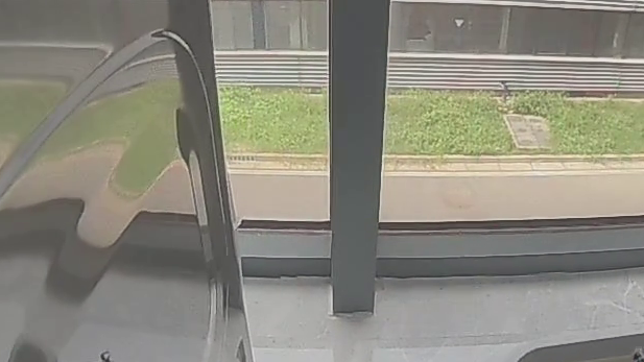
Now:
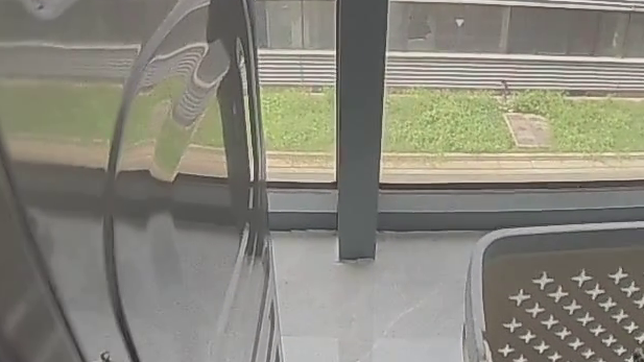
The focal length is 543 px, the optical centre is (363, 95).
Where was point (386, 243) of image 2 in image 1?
[386, 292]
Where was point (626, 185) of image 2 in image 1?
out of view
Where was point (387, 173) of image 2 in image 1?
[387, 212]
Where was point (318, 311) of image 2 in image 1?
out of view
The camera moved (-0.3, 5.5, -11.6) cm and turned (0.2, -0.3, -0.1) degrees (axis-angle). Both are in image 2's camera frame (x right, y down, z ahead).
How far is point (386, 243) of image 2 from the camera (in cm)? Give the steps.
In image 1: (386, 292)
Lens distortion: too large to triangulate
Depth ≈ 98.3 cm
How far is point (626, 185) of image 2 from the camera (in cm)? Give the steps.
In image 1: out of view, so can't triangulate
Depth ≈ 107.9 cm
